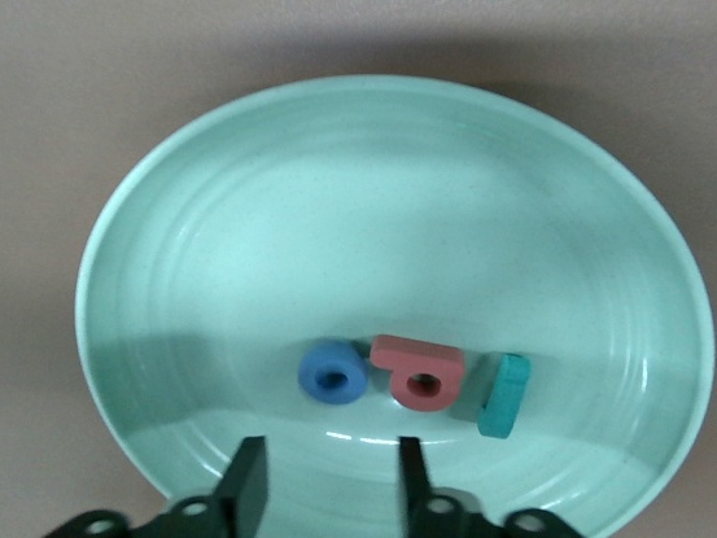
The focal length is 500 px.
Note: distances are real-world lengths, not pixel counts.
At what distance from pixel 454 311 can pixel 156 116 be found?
112mm

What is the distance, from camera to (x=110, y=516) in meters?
0.109

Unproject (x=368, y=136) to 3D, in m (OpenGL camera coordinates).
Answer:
(0.003, 0.036, -0.136)

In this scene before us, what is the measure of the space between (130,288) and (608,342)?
0.501 ft

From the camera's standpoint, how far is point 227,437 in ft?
0.644

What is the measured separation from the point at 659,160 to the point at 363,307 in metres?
0.098

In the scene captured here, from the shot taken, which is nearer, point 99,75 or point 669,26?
point 669,26

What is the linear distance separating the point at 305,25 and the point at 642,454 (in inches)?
6.64

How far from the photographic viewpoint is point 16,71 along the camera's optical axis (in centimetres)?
15.2

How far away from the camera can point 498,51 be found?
13.3cm

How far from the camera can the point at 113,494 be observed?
0.778 feet

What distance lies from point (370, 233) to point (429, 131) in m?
0.037

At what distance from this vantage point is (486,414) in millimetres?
173

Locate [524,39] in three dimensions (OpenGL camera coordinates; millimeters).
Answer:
(44, 60, -131)

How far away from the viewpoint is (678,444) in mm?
152

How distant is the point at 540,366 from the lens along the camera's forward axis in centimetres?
16.9

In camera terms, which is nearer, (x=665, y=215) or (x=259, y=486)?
(x=665, y=215)

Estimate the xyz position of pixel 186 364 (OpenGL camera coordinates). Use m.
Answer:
(-0.063, -0.035, -0.182)

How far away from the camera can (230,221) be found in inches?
6.15

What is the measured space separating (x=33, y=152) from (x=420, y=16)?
12.9cm
